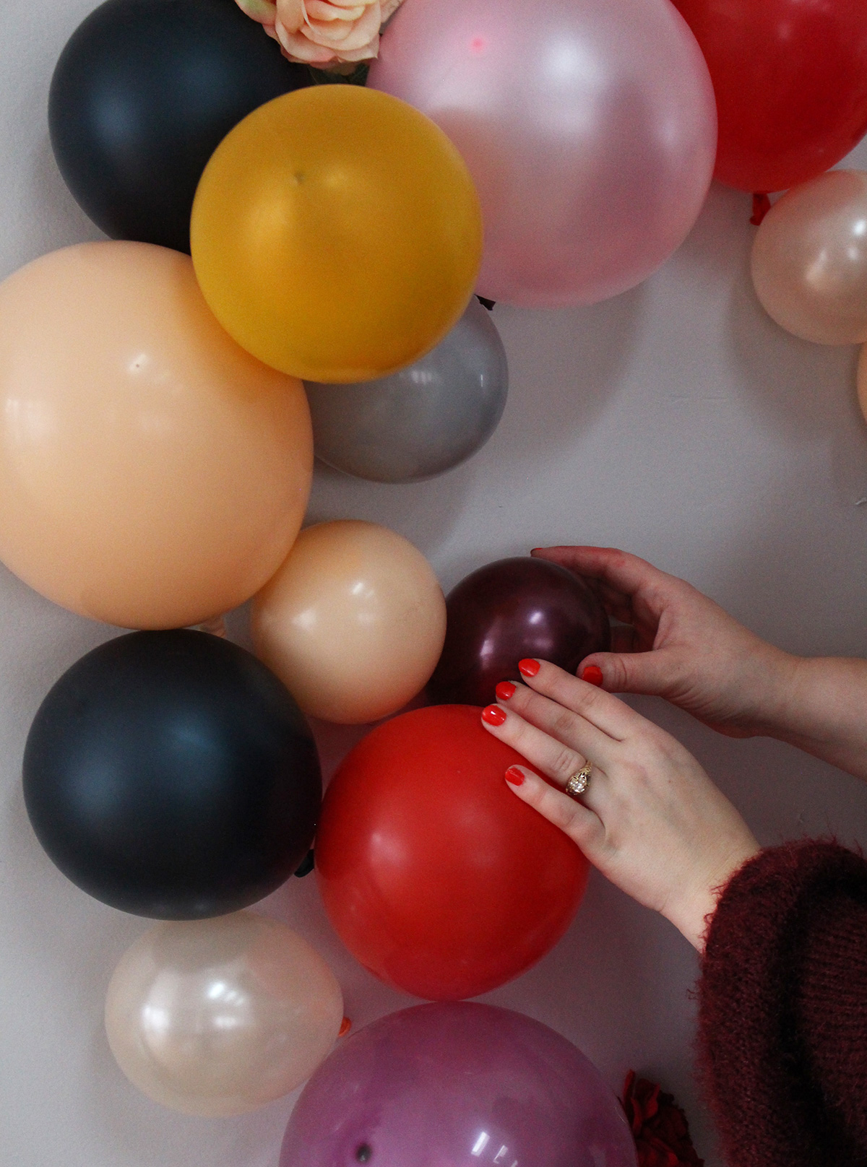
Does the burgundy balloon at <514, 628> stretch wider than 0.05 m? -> Yes.
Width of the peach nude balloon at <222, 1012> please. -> Probably around 0.126 m.
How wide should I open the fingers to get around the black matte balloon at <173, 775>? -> About 0.182 m, judging by the image.
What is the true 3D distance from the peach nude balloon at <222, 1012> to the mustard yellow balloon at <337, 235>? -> About 0.490 m apart.
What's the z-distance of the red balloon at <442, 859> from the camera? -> The camera is 0.789 m from the red balloon at <442, 859>.
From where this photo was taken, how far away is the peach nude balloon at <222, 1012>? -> Close to 0.807 m.
